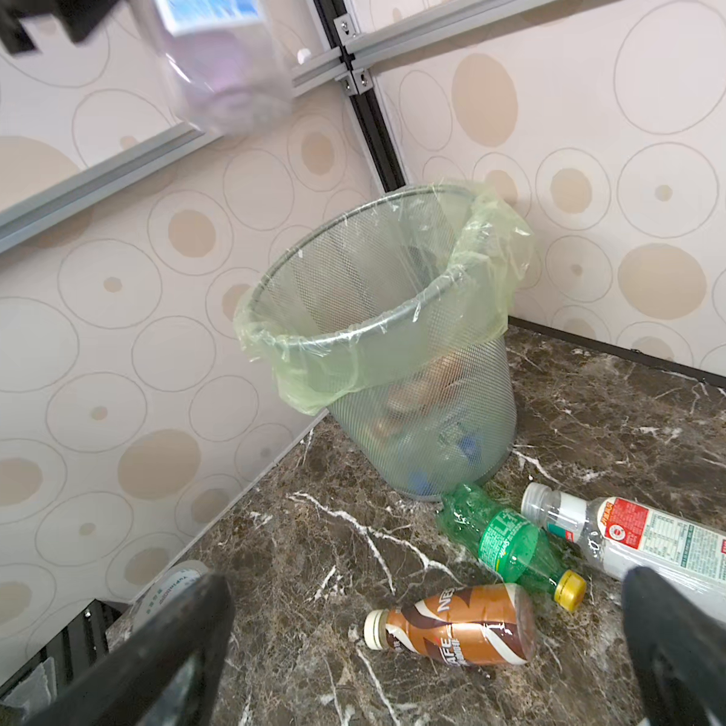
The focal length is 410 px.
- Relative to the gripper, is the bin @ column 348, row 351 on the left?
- yes
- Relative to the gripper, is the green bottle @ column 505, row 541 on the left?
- no
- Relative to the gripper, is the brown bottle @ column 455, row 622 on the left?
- no
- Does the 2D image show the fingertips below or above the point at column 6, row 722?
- above
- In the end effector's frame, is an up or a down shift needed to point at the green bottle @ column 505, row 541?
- down
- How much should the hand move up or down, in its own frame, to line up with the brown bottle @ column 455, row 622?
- down by 26.6 centimetres
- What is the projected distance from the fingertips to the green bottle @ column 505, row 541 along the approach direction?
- about 21.7 centimetres
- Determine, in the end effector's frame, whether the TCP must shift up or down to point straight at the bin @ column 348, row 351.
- down
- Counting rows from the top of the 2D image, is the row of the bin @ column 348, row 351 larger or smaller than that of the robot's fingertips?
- smaller
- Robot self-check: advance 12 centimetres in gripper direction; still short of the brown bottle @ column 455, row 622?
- yes
